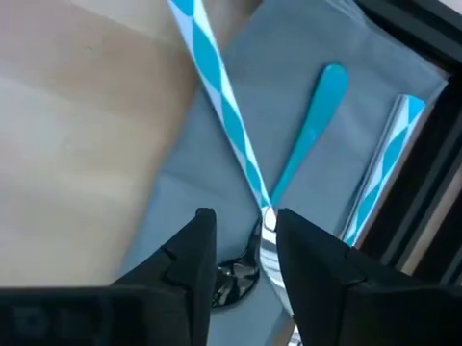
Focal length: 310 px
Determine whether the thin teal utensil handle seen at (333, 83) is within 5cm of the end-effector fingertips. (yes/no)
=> No
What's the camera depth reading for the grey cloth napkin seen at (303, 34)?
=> 17.1cm
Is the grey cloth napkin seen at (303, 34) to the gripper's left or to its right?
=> Right
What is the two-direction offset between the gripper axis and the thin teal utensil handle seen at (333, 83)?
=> 5.2cm to the right, 4.1cm up
